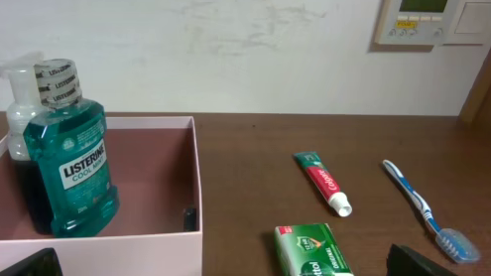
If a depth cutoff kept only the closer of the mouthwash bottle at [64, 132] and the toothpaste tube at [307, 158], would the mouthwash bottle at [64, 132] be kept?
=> Yes.
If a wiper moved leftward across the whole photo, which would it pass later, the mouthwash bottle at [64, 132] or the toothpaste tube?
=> The mouthwash bottle.
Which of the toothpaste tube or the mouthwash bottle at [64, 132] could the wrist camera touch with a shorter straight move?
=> The mouthwash bottle.
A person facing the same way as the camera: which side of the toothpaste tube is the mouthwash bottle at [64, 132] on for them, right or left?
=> Left.
